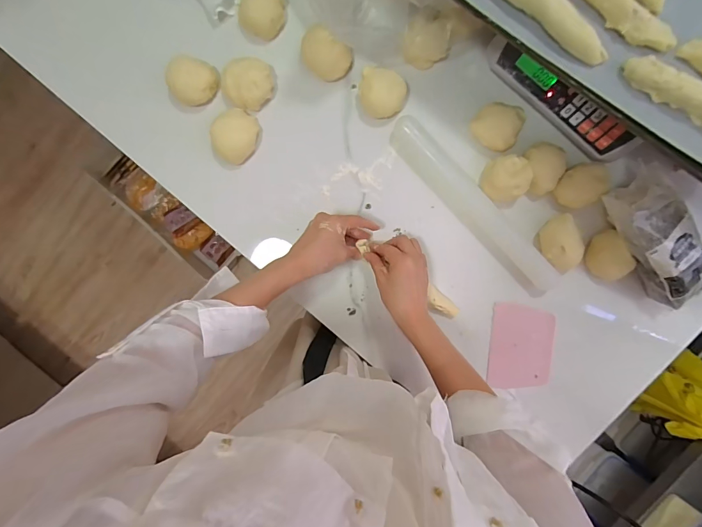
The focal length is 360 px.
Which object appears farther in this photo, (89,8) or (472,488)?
(89,8)

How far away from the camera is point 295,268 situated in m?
0.439

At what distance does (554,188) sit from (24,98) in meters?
1.965

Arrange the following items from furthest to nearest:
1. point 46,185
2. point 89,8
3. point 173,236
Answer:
point 46,185
point 173,236
point 89,8

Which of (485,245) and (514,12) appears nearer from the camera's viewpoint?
(514,12)

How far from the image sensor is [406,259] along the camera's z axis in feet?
1.494

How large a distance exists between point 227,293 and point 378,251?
0.204 metres

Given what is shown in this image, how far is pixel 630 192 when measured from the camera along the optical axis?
458mm

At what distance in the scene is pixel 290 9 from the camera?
52.6cm

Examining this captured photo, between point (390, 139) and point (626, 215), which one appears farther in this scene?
point (390, 139)

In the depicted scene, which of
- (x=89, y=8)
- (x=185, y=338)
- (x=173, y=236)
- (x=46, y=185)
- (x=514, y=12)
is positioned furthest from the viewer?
(x=46, y=185)

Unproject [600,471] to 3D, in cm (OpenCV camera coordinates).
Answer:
(82.5, 68.9, 119.4)

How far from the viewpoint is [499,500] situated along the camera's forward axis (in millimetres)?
248

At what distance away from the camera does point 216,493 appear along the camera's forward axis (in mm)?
171

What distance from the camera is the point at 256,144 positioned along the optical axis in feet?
1.743

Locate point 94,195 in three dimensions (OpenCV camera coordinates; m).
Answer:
(-1.007, -0.267, 1.414)

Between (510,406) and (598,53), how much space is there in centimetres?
39.9

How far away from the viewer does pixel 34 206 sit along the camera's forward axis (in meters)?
1.429

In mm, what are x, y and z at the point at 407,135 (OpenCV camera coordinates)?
(80, -182, 512)

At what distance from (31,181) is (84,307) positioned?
55.2 centimetres

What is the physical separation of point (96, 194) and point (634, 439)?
2096mm

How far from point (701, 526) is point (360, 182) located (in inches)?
44.05

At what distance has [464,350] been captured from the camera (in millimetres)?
540
